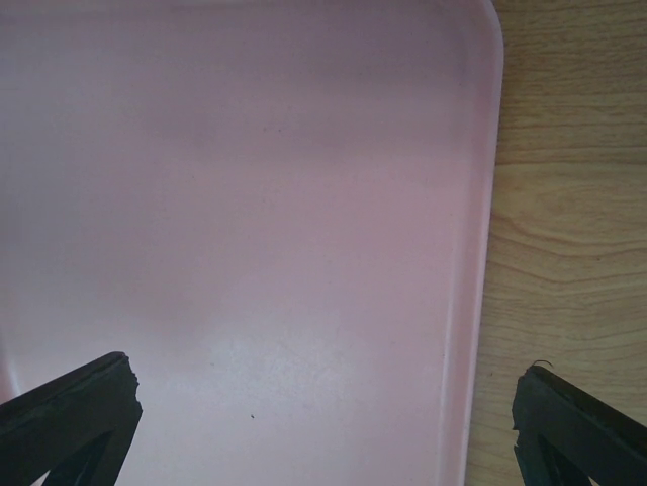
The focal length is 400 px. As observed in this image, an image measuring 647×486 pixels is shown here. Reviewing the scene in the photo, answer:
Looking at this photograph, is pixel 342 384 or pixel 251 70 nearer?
pixel 251 70

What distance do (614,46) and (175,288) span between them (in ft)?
0.61

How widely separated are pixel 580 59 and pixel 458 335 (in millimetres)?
109

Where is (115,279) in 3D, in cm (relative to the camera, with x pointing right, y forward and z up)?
(-9.2, 17.3, -1.7)

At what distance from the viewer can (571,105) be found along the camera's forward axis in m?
0.14

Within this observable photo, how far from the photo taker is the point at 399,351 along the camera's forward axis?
167 mm

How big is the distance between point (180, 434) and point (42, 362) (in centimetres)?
7.4

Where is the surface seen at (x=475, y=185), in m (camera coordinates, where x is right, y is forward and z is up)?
(0.056, 0.146, 0.021)

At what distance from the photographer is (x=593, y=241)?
148mm

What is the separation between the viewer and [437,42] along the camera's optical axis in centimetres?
13.6

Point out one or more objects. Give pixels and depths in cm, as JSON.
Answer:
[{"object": "bare tray floor", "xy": [263, 203], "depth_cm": 15.7}]

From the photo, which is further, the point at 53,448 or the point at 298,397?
the point at 298,397

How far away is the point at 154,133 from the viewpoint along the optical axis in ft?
0.51

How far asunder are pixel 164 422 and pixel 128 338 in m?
0.05

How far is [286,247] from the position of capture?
6.34 inches

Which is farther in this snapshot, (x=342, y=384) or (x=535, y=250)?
(x=342, y=384)

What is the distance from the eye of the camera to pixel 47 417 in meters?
0.06

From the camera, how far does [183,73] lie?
5.82 inches
